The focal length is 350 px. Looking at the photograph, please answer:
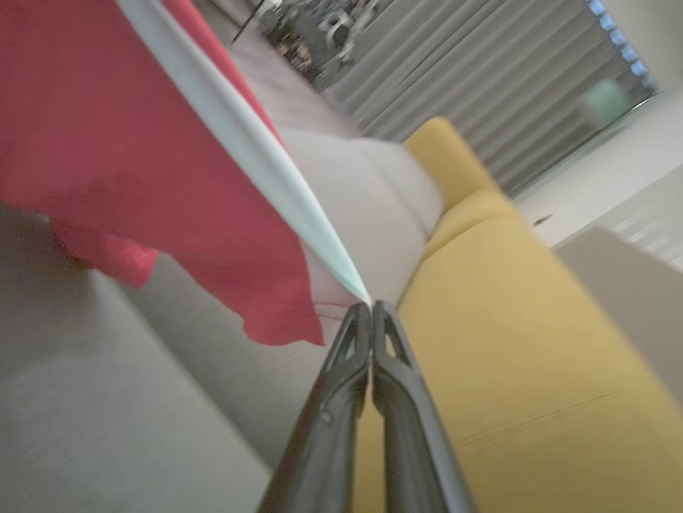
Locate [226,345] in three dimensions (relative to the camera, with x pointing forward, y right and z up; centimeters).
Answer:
(41.9, -13.6, -10.6)

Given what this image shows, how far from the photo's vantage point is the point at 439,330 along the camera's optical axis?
1.808 feet

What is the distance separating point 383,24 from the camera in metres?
3.249

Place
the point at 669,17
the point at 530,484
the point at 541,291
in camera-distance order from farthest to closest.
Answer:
the point at 669,17, the point at 541,291, the point at 530,484

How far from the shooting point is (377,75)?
3372 millimetres

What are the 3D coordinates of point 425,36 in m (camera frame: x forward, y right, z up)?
(3.165, 0.744, 1.923)

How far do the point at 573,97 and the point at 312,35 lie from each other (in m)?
2.210

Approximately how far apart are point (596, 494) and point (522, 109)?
3429mm

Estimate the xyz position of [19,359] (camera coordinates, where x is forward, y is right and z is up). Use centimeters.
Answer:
(21.5, -19.5, -6.2)

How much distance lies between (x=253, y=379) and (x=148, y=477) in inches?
7.74

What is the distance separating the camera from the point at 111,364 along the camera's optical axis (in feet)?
0.840

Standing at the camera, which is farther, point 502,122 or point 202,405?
point 502,122

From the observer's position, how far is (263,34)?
9.329 feet

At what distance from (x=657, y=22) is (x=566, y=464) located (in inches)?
148.55

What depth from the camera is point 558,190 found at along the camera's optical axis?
7.273 ft

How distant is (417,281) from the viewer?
1.005 metres

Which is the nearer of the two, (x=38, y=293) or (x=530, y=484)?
(x=38, y=293)

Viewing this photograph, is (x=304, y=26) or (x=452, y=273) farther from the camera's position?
(x=304, y=26)

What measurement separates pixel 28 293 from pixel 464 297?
581 millimetres

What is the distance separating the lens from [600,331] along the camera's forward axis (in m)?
0.355

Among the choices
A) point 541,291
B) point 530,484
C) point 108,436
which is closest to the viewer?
point 108,436

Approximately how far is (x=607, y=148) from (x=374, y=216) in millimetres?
2246

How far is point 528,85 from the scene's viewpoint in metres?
2.993
